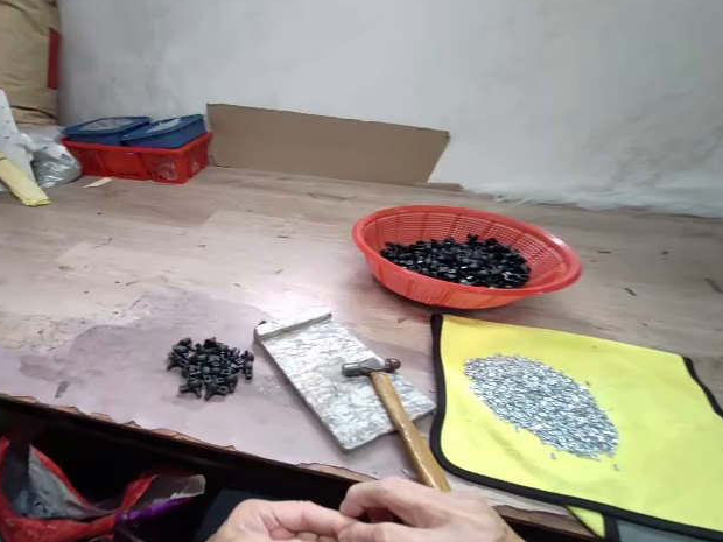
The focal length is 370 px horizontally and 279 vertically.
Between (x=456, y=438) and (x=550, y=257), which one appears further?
(x=550, y=257)

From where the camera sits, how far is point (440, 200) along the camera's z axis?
1003mm

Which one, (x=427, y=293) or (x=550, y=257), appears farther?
(x=550, y=257)

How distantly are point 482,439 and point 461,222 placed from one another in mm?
474

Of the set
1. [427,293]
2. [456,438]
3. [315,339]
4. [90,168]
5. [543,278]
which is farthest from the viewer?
[90,168]

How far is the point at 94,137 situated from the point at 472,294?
0.948m

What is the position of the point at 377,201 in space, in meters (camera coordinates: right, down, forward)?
(0.028, -0.213, 0.947)

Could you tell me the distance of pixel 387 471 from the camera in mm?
319

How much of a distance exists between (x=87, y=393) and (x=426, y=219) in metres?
0.620

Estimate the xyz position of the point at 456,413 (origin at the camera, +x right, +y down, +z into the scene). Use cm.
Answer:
(9.6, 19.7, 39.2)

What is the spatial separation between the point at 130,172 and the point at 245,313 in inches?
28.25

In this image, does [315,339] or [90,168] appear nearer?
[315,339]

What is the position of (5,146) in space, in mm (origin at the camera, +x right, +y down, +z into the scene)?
(-770, -369, 698)

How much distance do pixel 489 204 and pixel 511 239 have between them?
350mm

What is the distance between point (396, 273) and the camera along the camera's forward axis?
0.513 m

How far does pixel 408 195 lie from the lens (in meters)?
1.002

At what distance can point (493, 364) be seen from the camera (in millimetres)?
466

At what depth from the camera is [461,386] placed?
0.424 meters

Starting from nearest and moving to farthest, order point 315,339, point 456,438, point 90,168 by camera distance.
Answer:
point 456,438 < point 315,339 < point 90,168

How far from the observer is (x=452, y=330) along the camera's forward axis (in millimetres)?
513

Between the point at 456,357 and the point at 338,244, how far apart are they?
1.176 ft

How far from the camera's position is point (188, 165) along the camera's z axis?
0.918 m

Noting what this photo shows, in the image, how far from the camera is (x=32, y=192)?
70.1cm
